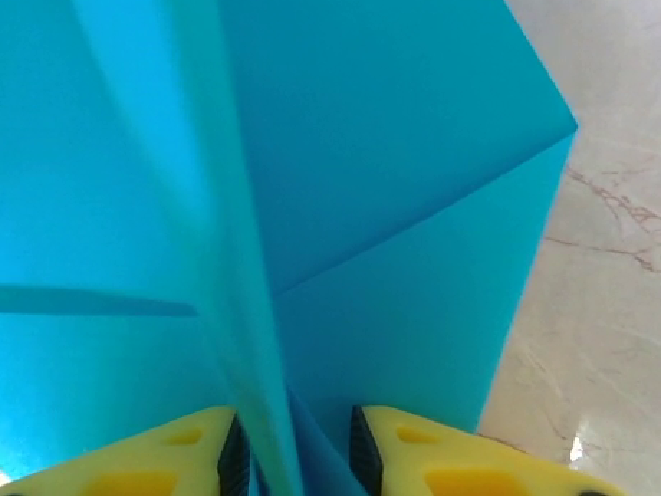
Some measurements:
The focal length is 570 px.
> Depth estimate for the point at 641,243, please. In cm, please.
7.6
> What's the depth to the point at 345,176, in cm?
7.9
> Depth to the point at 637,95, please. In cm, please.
7.0
